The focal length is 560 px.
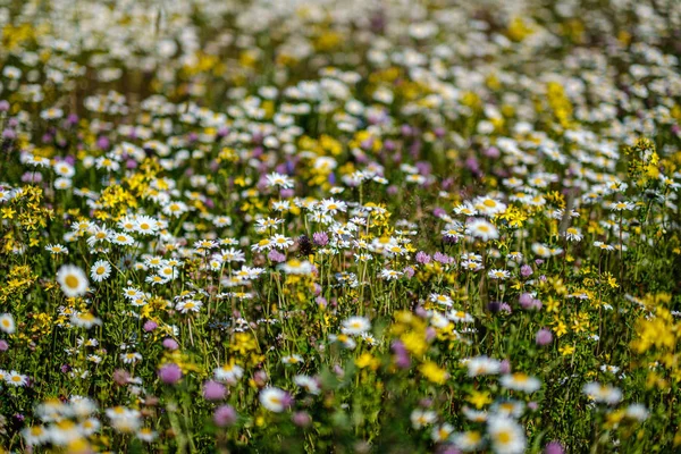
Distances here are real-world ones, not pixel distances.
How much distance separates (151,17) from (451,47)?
4.59m

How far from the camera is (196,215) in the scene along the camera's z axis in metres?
4.28

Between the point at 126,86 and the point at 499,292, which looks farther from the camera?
the point at 126,86

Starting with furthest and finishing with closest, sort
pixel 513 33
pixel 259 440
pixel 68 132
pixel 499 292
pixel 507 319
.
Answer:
pixel 513 33, pixel 68 132, pixel 499 292, pixel 507 319, pixel 259 440

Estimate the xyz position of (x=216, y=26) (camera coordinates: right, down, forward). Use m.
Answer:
(-2.06, -3.32, 9.30)

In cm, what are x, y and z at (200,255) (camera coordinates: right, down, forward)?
(-82, 17, 327)

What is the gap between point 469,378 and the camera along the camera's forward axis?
79.6 inches

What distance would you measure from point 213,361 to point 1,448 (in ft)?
2.96

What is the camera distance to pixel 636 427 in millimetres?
2184

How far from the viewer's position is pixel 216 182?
14.0 ft

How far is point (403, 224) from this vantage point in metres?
3.16

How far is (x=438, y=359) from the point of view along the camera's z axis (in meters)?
2.25

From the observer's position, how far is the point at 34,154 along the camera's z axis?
3697 mm

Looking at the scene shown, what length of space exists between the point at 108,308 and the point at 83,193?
1357 millimetres

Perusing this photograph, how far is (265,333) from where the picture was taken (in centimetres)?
312

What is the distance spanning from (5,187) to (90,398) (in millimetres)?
1521

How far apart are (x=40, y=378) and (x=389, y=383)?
1790 millimetres

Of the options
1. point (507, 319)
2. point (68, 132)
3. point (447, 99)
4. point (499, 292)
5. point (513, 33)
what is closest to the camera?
point (507, 319)

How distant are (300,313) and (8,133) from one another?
3.21 m

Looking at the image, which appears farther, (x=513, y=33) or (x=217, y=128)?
(x=513, y=33)

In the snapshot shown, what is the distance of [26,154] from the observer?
401 centimetres

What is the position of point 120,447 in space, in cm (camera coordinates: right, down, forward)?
(-89, 90, 228)

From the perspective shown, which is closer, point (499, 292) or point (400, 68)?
point (499, 292)
